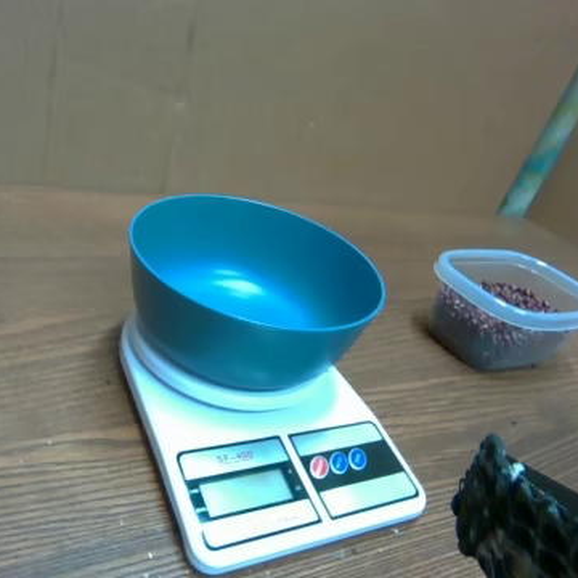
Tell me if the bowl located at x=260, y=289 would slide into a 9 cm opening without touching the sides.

no

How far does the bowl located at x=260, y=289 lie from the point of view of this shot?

41.7 cm

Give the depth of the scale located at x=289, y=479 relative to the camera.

29.4 cm

